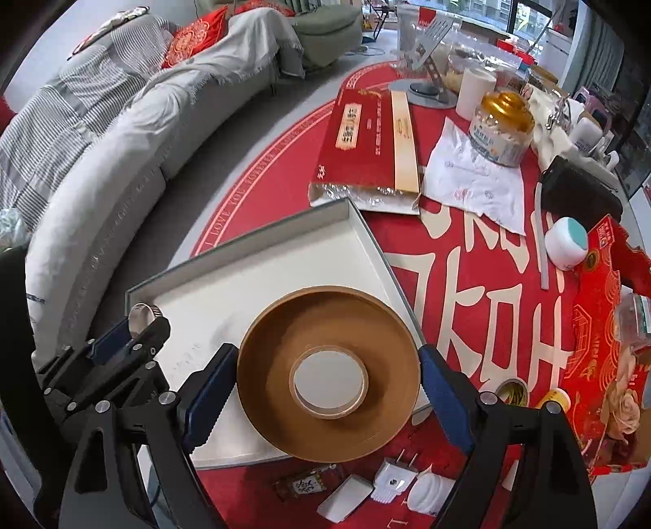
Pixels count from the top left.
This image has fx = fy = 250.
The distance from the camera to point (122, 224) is 61.1 centimetres.
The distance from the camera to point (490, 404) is 6.5 centimetres.
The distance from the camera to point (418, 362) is 10.3 centimetres.
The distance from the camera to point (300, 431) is 10.7 centimetres.
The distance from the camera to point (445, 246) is 24.7 centimetres.
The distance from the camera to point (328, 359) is 10.2 centimetres.
